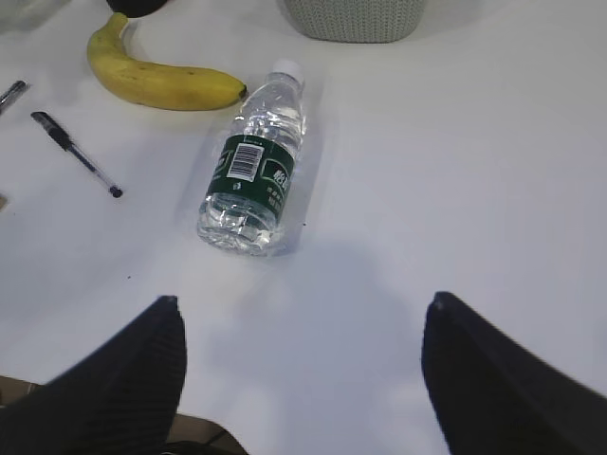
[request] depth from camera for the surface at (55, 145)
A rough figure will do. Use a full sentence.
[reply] From the viewpoint of this photo, the surface at (55, 145) is 0.47 metres away.
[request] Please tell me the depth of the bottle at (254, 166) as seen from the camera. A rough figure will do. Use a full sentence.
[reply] In this image, the depth of the bottle at (254, 166) is roughly 0.36 metres.
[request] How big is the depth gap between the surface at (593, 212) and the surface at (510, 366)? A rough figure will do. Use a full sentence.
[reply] Relative to the camera, the surface at (593, 212) is deeper than the surface at (510, 366) by 0.28 metres.
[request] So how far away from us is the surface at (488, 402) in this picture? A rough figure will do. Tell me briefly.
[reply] The scene depth at the surface at (488, 402) is 0.08 metres.
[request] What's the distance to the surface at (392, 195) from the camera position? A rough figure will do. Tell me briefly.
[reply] The surface at (392, 195) is at a depth of 0.39 metres.
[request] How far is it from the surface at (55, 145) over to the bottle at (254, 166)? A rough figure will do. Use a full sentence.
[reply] The straight-line distance between the surface at (55, 145) and the bottle at (254, 166) is 0.25 metres.
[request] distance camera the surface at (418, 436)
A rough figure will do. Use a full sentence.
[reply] The surface at (418, 436) appears at a camera distance of 0.31 metres.
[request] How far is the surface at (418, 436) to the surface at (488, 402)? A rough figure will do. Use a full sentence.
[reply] Going straight from the surface at (418, 436) to the surface at (488, 402) covers 0.26 metres.
